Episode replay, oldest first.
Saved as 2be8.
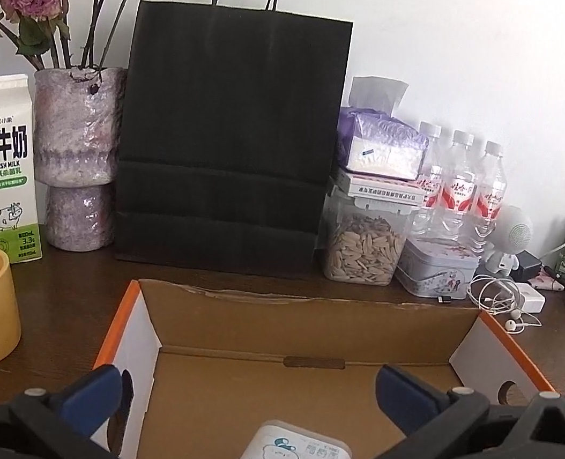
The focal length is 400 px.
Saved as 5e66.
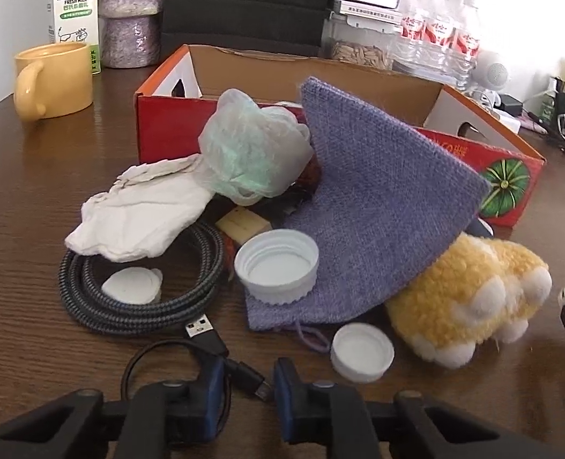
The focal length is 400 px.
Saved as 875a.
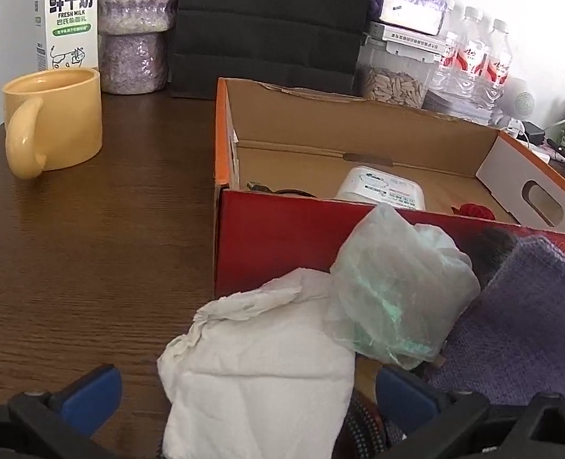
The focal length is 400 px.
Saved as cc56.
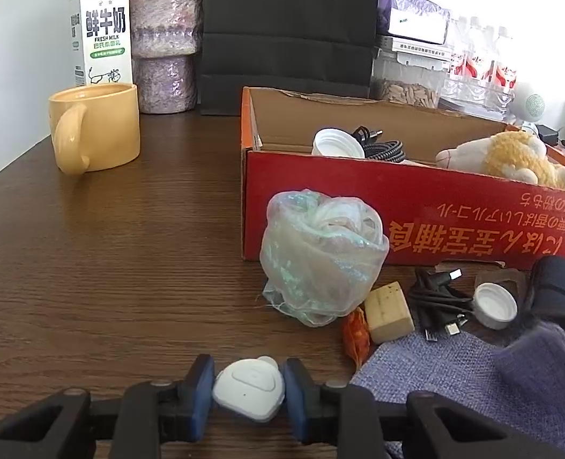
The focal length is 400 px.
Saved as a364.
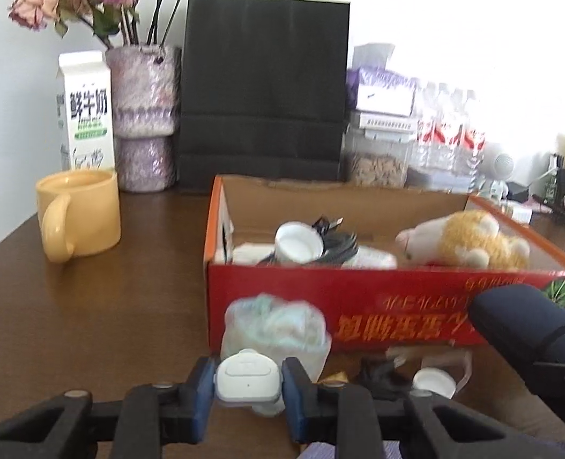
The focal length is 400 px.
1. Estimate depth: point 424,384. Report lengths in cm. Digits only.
23.7
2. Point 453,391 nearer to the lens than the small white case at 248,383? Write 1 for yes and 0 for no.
0
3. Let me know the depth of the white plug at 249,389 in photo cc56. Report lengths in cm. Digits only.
13.1
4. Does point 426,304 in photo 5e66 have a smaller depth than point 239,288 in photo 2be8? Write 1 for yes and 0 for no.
1
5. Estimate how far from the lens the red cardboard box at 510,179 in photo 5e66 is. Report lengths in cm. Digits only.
29.5
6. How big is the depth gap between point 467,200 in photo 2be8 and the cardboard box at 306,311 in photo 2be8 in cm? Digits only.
24.8
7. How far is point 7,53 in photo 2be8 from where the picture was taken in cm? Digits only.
46.9
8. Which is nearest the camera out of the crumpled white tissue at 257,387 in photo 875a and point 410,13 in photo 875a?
crumpled white tissue at 257,387 in photo 875a
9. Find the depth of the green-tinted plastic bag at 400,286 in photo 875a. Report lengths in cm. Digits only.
14.9
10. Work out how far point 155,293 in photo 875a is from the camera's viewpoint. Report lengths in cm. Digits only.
21.5
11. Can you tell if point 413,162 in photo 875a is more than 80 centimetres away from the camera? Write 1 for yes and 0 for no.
0
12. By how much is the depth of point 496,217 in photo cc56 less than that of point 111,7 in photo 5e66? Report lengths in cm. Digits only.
28.5
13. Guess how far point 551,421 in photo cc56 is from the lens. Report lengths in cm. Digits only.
14.0
